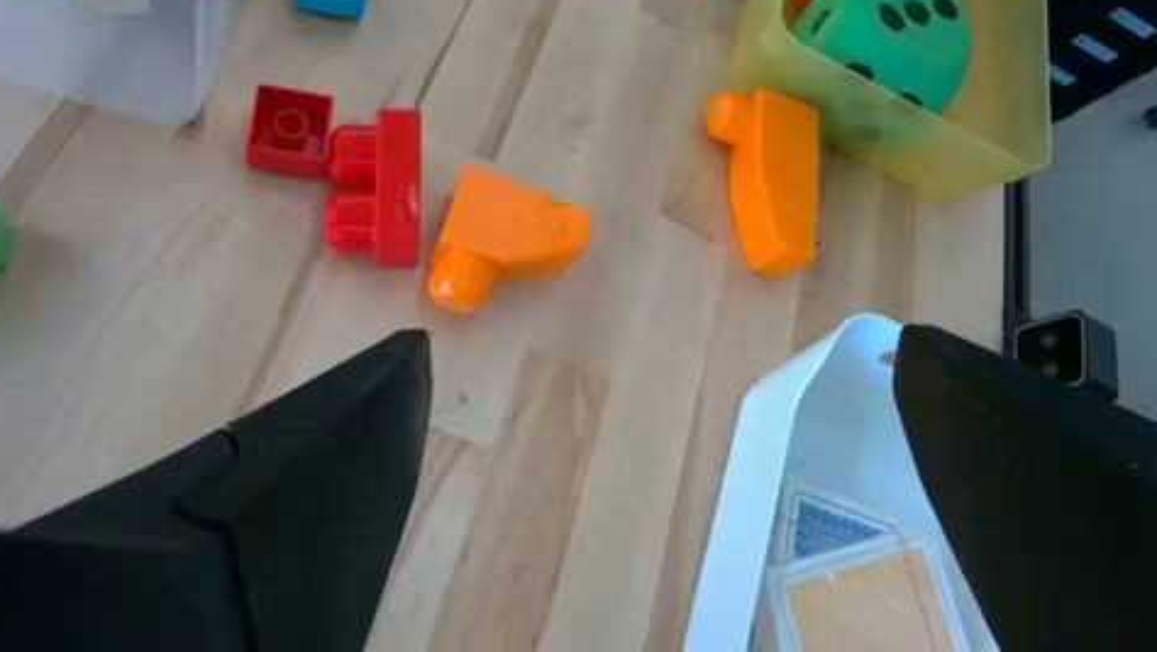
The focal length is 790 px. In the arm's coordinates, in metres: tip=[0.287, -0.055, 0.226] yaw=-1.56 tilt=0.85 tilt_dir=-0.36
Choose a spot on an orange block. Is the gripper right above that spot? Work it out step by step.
Orange block: pixel (518, 233)
Where the gripper would land: (399, 500)
Error right in the image ≈ 0.036 m
Error up in the image ≈ 0.109 m
Image right, in the arm's axes = (cos(yaw), sin(yaw)) = (cos(-1.56), sin(-1.56)) = (0.011, -1.000)
Image up, in the arm's axes = (-sin(yaw), cos(yaw)) = (1.000, 0.011)
Move = error right * image right + error up * image up = 0.036 * (0.011, -1.000) + 0.109 * (1.000, 0.011) = (0.109, -0.035) m
New position = tip + move = (0.287, -0.055) + (0.109, -0.035) = (0.396, -0.090) m
Distance to move = sqrt(0.109^2 + (-0.035)^2) = 0.114 m
Lined up (within 0.02 m)? 0.114 >= 0.02, so no
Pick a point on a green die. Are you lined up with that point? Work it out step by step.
Green die: pixel (887, 20)
Where the gripper would land: (399, 500)
Error right in the image ≈ 0.219 m
Error up in the image ≈ 0.240 m
Image right, in the arm's axes = (cos(yaw), sin(yaw)) = (cos(-1.56), sin(-1.56)) = (0.011, -1.000)
Image up, in the arm's axes = (-sin(yaw), cos(yaw)) = (1.000, 0.011)
Move = error right * image right + error up * image up = 0.219 * (0.011, -1.000) + 0.240 * (1.000, 0.011) = (0.242, -0.216) m
New position = tip + move = (0.287, -0.055) + (0.242, -0.216) = (0.529, -0.271) m
Distance to move = sqrt(0.242^2 + (-0.216)^2) = 0.324 m
Lined up (within 0.02 m)? 0.324 >= 0.02, so no
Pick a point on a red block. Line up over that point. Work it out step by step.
Red block: pixel (377, 152)
Where the gripper would land: (399, 500)
Error right in the image ≈ -0.027 m
Error up in the image ≈ 0.137 m
Image right, in the arm's axes = (cos(yaw), sin(yaw)) = (cos(-1.56), sin(-1.56)) = (0.011, -1.000)
Image up, in the arm's axes = (-sin(yaw), cos(yaw)) = (1.000, 0.011)
Move = error right * image right + error up * image up = -0.027 * (0.011, -1.000) + 0.137 * (1.000, 0.011) = (0.137, 0.029) m
New position = tip + move = (0.287, -0.055) + (0.137, 0.029) = (0.424, -0.026) m
Distance to move = sqrt(0.137^2 + 0.029^2) = 0.140 m
Already lined up (within 0.02 m)? 0.140 >= 0.02, so no
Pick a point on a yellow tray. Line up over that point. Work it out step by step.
Yellow tray: pixel (950, 152)
Where the gripper would land: (399, 500)
Error right in the image ≈ 0.283 m
Error up in the image ≈ 0.191 m
Image right, in the arm's axes = (cos(yaw), sin(yaw)) = (cos(-1.56), sin(-1.56)) = (0.011, -1.000)
Image up, in the arm's axes = (-sin(yaw), cos(yaw)) = (1.000, 0.011)
Move = error right * image right + error up * image up = 0.283 * (0.011, -1.000) + 0.191 * (1.000, 0.011) = (0.194, -0.281) m
New position = tip + move = (0.287, -0.055) + (0.194, -0.281) = (0.481, -0.336) m
Distance to move = sqrt(0.194^2 + (-0.281)^2) = 0.341 m
Already lined up (within 0.02 m)? 0.341 >= 0.02, so no
